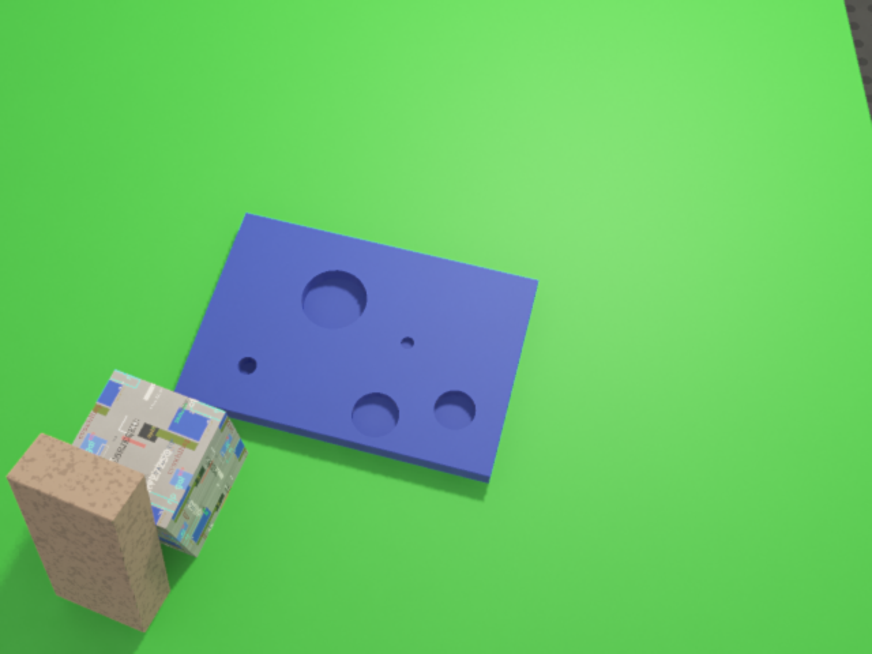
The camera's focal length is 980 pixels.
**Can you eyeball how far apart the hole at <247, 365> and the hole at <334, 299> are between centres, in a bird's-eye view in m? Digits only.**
0.071

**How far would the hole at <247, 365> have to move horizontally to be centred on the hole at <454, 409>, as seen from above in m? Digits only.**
0.134

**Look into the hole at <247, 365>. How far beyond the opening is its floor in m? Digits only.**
0.009

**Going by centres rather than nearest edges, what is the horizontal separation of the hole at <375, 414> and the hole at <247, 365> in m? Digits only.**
0.088

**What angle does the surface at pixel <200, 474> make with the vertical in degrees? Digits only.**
1

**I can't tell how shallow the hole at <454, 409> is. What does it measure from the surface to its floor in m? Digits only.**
0.009

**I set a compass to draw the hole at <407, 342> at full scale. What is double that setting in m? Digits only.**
0.009

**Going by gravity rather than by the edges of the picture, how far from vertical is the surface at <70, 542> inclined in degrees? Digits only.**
17

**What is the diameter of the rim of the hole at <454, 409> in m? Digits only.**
0.026

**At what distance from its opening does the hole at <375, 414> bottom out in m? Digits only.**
0.008

